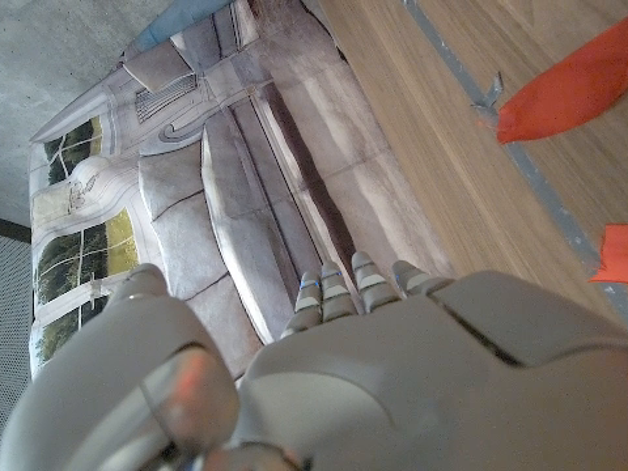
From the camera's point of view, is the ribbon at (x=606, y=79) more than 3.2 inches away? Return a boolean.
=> true
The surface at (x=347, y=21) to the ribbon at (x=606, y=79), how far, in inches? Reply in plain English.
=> It's about 20.1 inches.
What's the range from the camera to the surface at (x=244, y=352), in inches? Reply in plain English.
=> About 19.7 inches.
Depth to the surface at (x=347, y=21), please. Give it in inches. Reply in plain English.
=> The depth is 23.0 inches.
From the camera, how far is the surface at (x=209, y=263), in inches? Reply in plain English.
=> 22.0 inches.
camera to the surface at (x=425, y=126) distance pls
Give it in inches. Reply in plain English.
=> Its depth is about 16.7 inches.
